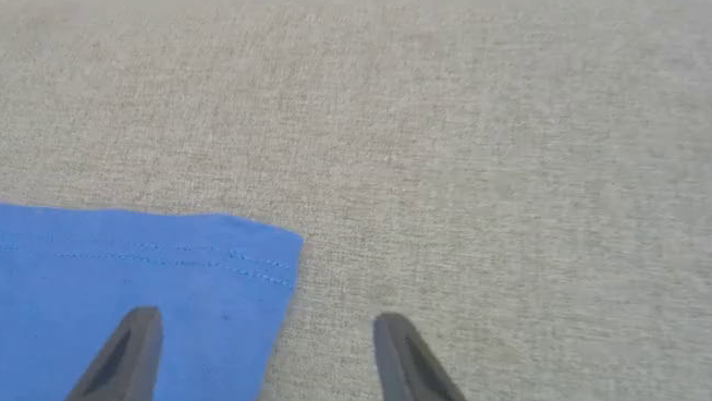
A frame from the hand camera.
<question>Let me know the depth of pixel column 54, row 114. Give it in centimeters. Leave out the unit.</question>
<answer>21.2</answer>
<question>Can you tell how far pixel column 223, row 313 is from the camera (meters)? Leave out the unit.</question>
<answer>0.168</answer>
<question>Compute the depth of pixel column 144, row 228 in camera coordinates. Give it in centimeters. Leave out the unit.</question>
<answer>18.3</answer>
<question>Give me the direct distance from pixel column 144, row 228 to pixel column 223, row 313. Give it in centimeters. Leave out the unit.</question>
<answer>4.5</answer>
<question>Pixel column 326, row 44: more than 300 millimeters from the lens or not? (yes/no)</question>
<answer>no</answer>
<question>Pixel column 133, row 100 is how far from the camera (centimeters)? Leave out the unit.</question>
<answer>21.4</answer>
